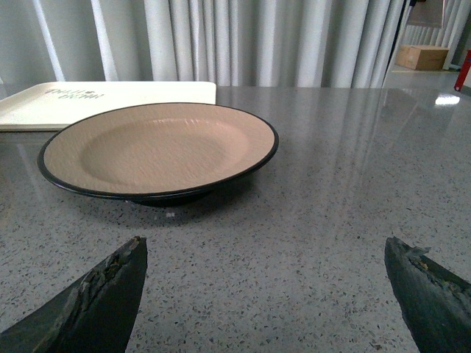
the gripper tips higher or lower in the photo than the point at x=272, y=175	lower
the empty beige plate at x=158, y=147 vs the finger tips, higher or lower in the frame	higher
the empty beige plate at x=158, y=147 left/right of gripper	left
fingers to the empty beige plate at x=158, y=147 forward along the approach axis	228 mm
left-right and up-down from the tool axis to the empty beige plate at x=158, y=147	96 mm to the left / 64 mm down
